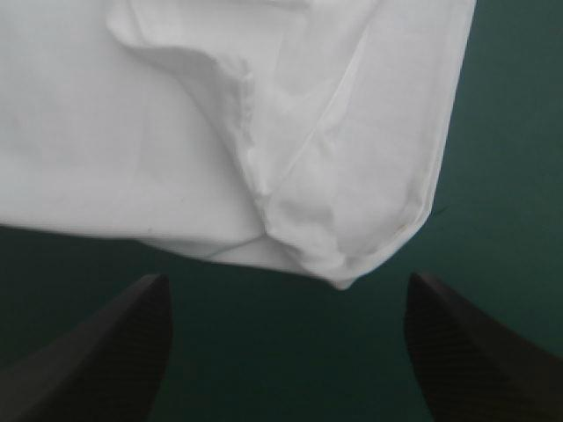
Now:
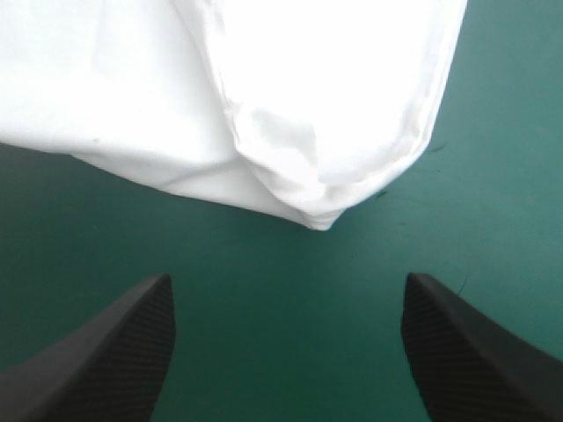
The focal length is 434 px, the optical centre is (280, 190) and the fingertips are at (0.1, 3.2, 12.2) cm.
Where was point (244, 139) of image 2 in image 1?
[273, 225]
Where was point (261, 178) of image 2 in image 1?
[291, 253]
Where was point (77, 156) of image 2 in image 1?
[135, 240]
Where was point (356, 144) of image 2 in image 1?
[368, 216]
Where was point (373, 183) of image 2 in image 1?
[385, 253]
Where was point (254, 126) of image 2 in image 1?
[281, 213]
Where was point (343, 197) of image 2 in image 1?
[360, 266]
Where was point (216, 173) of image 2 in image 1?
[250, 246]
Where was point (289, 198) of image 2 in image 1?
[314, 268]
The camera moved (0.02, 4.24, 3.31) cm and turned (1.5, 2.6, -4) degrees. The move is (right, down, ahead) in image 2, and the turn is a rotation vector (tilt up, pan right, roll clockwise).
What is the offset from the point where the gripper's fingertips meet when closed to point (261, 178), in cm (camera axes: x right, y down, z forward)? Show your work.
Same point in image 1: (291, 253)
Lens distortion: small
Corrected for the turn = (291, 253) rotated by (-1.5, -2.6, 4) degrees = (266, 265)
Parallax in y = 265 - 178 = 87 px
Pixels from centre = 265 - 190 = 75 px
Depth = (focal length * move down - pixels from centre * move ahead) / parallax = (434 * 4.24 - 75 * 3.31) / 87 = (1840.16 - 248.25) / 87 = 1591.91 / 87 = 18.3 cm
Right of the camera = (x - centre x) * depth / focal length = (261 - 280) * 18.3 / 434 = -0.8 cm
Down from the camera = (y - centre y) * depth / focal length = (178 - 190) * 18.3 / 434 = -0.5 cm
From the fingertips = (right, down, depth) - fingertips = (-0.8, -0.5, 18.3) - (0.1, 3.2, 12.2) = (-0.9, -3.7, 6.1) cm
Would the fingertips close on that exact spot? no
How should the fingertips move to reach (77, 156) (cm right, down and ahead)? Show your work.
Same point in image 1: (135, 240)
Lens distortion: small
Corrected for the turn = (135, 240) rotated by (-1.5, -2.6, 4) degrees = (109, 241)
Parallax in y = 241 - 156 = 85 px
Pixels from centre = 241 - 190 = 51 px
Depth = (focal length * move down - pixels from centre * move ahead) / parallax = (434 * 4.24 - 51 * 3.31) / 85 = (1840.16 - 168.81) / 85 = 1671.35 / 85 = 19.7 cm
Right of the camera = (x - centre x) * depth / focal length = (77 - 280) * 19.7 / 434 = -9.2 cm
Down from the camera = (y - centre y) * depth / focal length = (156 - 190) * 19.7 / 434 = -1.5 cm
From the fingertips = (right, down, depth) - fingertips = (-9.2, -1.5, 19.7) - (0.1, 3.2, 12.2) = (-9.3, -4.7, 7.5) cm
Would the fingertips close on that exact spot? no
